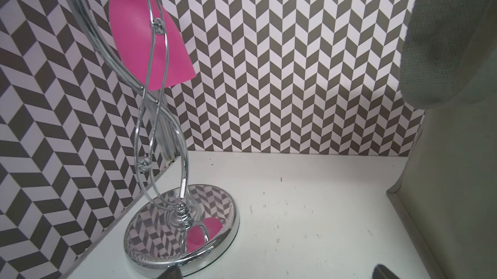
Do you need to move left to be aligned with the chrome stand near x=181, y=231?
yes

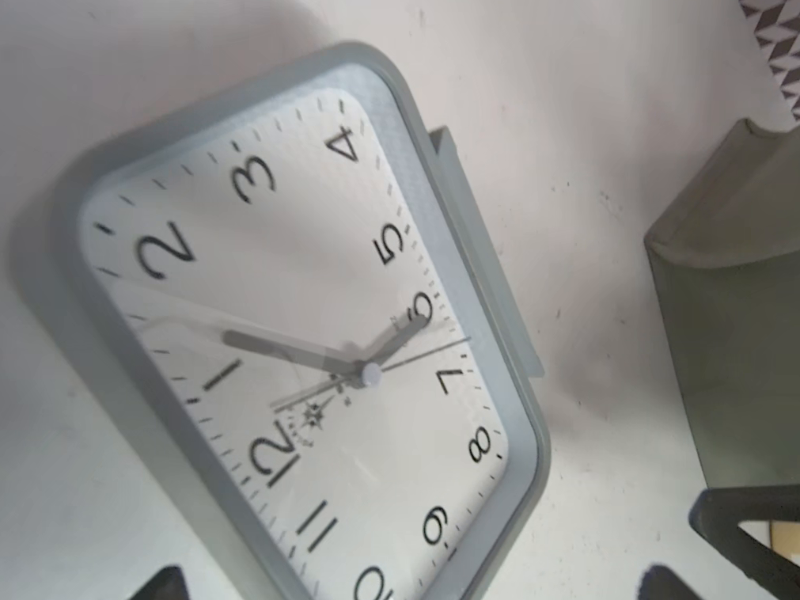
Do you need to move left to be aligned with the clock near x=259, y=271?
yes

